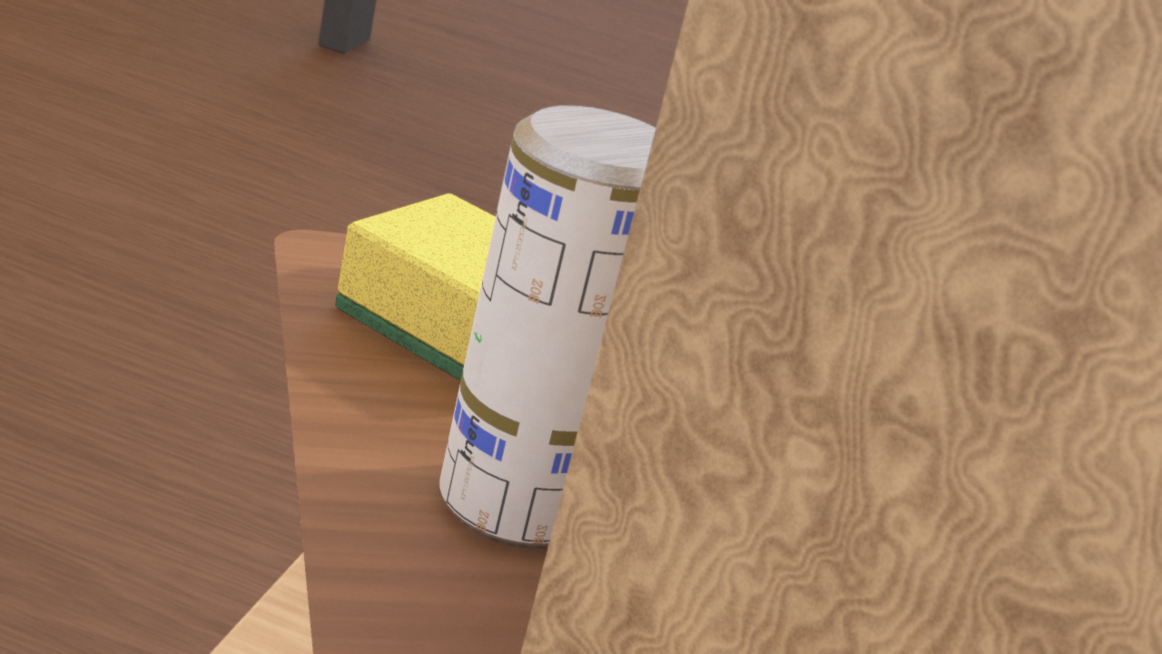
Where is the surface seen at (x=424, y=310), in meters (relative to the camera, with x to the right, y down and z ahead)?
(-0.059, -0.006, 0.586)

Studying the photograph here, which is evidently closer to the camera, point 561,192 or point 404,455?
point 561,192

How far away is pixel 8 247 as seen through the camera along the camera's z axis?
6.929ft

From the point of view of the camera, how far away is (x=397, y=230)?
1.973 feet

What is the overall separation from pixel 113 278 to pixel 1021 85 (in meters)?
1.973

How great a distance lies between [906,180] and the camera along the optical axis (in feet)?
0.903

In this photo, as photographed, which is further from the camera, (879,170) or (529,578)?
(529,578)

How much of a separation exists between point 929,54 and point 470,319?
325mm

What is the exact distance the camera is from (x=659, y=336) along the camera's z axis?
1.072 ft

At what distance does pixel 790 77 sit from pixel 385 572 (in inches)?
9.52

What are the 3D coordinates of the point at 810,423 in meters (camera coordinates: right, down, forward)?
(0.044, 0.019, 0.301)

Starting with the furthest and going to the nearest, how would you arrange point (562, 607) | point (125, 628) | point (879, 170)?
point (125, 628) → point (562, 607) → point (879, 170)

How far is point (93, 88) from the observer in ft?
8.707

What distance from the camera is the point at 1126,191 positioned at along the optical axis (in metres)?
0.245

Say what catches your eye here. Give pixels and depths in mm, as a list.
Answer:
- can [541, 318]: 461 mm

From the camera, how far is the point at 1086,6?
24.5 centimetres

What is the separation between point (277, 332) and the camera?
81.45 inches

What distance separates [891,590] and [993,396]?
0.046 meters
